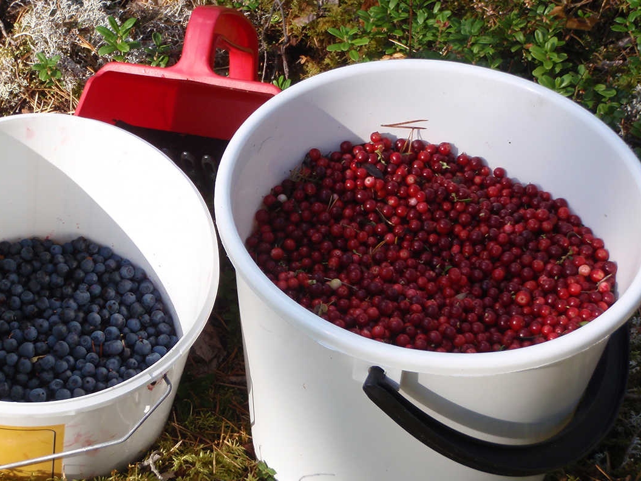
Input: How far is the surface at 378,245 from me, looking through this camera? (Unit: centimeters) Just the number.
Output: 58.7
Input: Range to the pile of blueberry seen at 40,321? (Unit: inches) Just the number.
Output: 25.2
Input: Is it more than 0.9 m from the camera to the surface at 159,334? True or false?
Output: false
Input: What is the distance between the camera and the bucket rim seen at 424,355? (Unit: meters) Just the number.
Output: 0.446
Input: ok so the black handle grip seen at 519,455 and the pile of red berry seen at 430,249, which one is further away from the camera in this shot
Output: pile of red berry
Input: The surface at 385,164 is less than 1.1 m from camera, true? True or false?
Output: true
